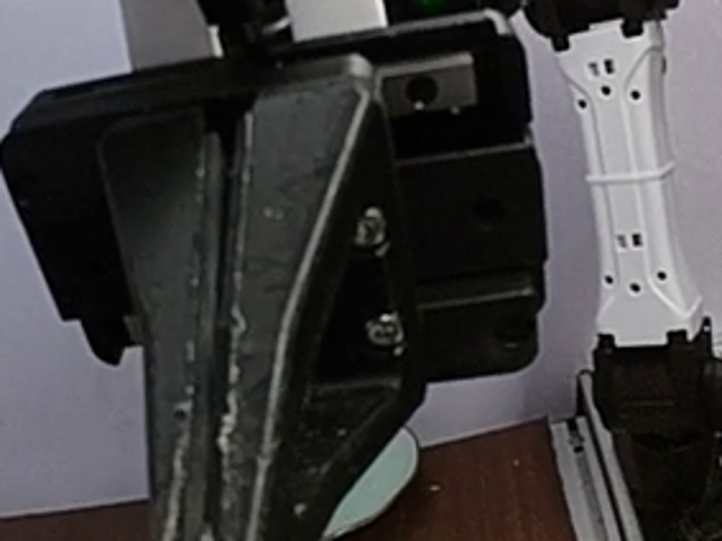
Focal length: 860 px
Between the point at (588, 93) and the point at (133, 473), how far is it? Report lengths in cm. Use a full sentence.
The segment joining the point at (133, 473) and the point at (588, 93) has a length of 63.1 cm.
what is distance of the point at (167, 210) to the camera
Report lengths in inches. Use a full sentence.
The camera is separated from the point at (167, 210) by 5.0 in.
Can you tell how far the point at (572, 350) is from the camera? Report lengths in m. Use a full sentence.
The range from the camera to the point at (572, 350) is 0.758 m.
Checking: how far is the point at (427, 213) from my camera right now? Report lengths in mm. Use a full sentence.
The range from the camera to the point at (427, 213) is 160 mm.
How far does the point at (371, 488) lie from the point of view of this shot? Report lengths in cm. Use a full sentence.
From the lens, the point at (371, 488) is about 71.4 cm away.
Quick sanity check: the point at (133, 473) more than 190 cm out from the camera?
nope
